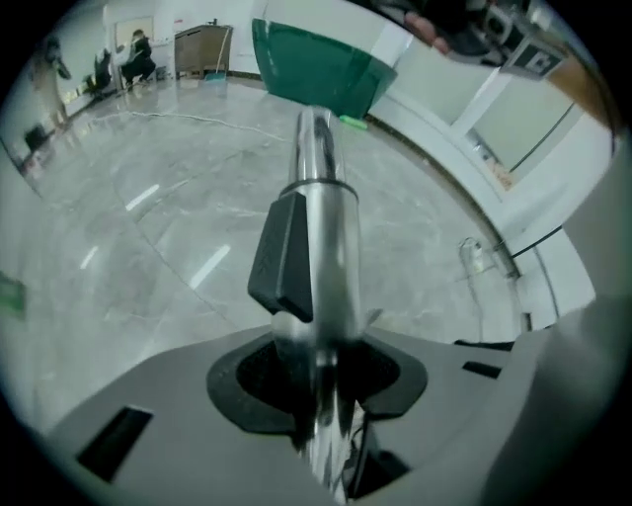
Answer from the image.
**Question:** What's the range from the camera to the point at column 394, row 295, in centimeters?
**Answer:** 34.0 centimeters

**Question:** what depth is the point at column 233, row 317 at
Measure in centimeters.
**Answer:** 22.7 centimeters

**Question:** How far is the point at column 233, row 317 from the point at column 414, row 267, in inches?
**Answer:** 18.9 inches

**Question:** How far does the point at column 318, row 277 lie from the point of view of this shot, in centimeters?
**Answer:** 7.4 centimeters

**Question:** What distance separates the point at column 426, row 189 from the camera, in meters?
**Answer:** 0.764 meters

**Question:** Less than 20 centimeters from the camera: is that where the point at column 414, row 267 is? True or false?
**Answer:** False

